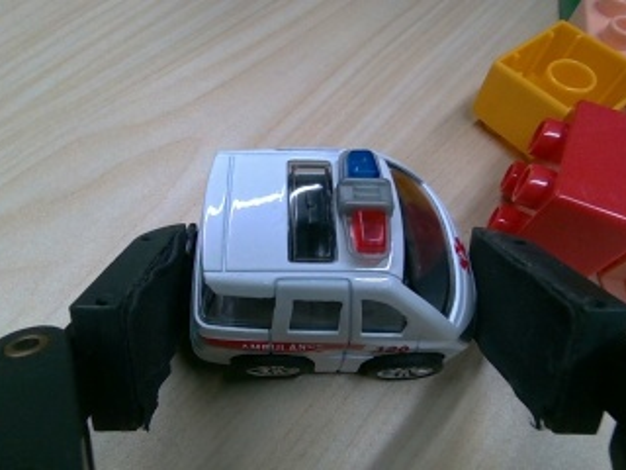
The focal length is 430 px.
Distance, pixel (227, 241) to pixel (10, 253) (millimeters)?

76 mm

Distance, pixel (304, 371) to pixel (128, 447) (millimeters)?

42 mm

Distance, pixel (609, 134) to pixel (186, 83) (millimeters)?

122 mm

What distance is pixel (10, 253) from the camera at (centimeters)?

11.0 cm

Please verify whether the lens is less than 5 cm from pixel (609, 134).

no

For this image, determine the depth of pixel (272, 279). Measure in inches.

2.7 in

